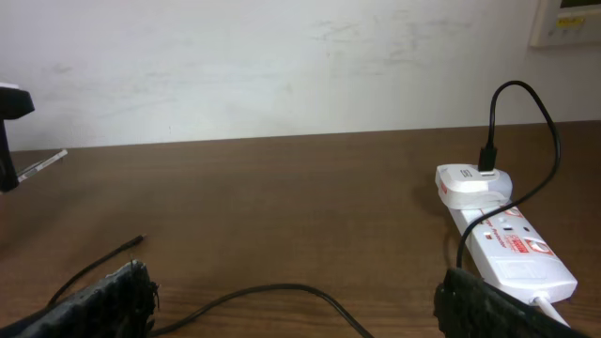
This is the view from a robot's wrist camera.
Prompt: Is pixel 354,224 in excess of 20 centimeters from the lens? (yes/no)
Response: Yes

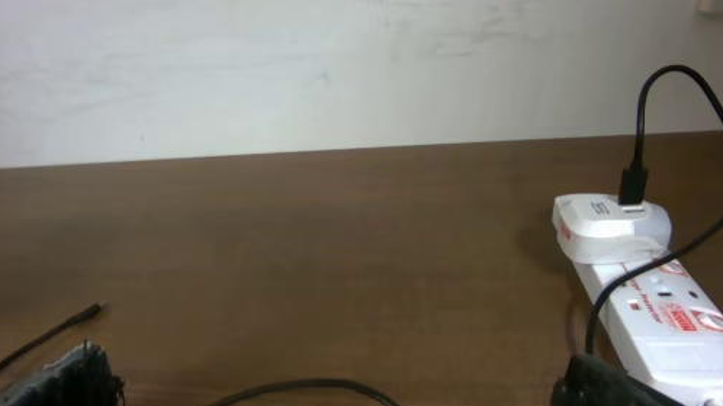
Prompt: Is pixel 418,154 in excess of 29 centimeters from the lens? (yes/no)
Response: Yes

